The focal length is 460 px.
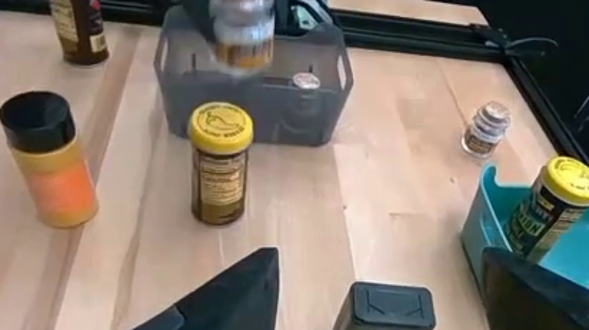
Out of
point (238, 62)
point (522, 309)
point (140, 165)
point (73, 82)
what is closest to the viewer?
point (522, 309)

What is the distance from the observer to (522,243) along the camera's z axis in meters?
0.415

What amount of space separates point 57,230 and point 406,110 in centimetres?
41.2

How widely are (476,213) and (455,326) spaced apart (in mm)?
102

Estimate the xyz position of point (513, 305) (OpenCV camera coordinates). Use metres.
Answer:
(0.041, 0.026, 0.082)

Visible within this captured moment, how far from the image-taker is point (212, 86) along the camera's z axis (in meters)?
0.454

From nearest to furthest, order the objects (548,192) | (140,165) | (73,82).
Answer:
1. (548,192)
2. (140,165)
3. (73,82)

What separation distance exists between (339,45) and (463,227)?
0.251m

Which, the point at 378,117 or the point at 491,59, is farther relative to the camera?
the point at 491,59

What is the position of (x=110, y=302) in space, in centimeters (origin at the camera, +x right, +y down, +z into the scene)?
(-14.1, 10.6, 36.3)

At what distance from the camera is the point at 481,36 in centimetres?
72.6

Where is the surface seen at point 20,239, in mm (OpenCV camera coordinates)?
(-223, 61, 392)

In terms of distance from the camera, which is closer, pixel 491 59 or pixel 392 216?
pixel 392 216

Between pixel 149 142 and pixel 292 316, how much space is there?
23.8cm

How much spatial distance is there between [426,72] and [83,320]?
533 millimetres

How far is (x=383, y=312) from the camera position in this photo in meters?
0.294

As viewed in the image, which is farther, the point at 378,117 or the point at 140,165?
the point at 378,117

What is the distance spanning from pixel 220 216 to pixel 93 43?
277 millimetres

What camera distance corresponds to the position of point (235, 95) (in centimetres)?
46.1

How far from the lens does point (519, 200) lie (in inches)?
17.24

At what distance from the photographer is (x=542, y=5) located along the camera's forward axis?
129.1 centimetres

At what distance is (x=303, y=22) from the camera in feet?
2.157

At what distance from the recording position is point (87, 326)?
0.348 meters
